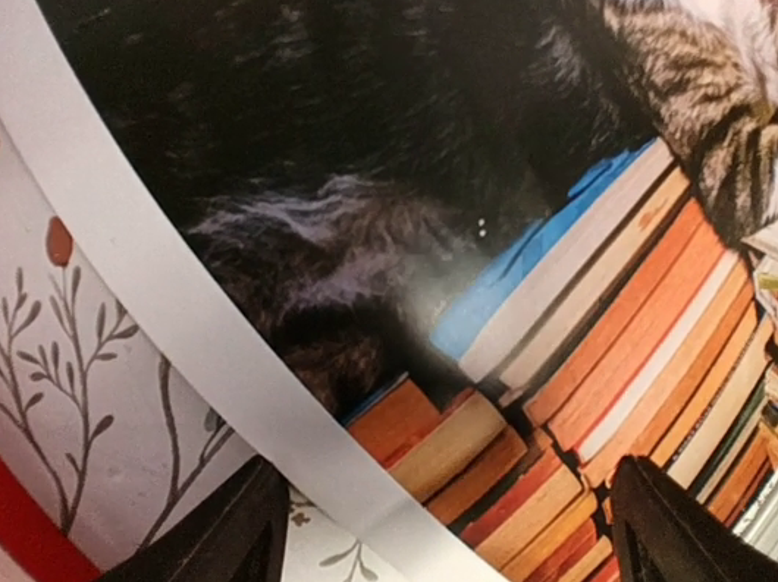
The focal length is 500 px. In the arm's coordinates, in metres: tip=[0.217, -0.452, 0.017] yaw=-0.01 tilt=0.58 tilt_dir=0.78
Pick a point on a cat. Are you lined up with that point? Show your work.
Cat: at (353, 98)
Spot straight below the gripper: (426, 459)
Gap right in the image ≈ -0.016 m
Gap up in the image ≈ 0.078 m
Image right, in the arm's axes = (cos(yaw), sin(yaw)) = (cos(-0.01), sin(-0.01)) = (1.000, -0.010)
Image up, in the arm's axes = (-sin(yaw), cos(yaw)) = (0.010, 1.000)
Move = gap right * image right + gap up * image up = -0.016 * (1.000, -0.010) + 0.078 * (0.010, 1.000) = (-0.015, 0.078) m
Target = tip + move = (0.217, -0.452) + (-0.015, 0.078) = (0.202, -0.374) m
Distance to move = sqrt((-0.015)^2 + 0.078^2) = 0.079 m
Lined up (within 0.02 m)? 0.079 >= 0.02, so no
